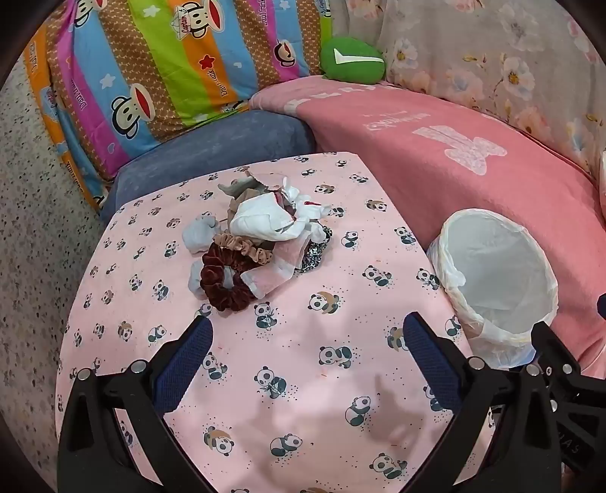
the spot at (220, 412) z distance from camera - 19 cm.
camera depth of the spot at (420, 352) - 9 cm.
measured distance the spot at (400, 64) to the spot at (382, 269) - 116 cm.
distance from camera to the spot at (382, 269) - 29 cm.
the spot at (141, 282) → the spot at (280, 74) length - 109 cm.
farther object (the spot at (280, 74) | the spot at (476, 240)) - The spot at (280, 74).
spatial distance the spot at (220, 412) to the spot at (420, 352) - 22 cm.
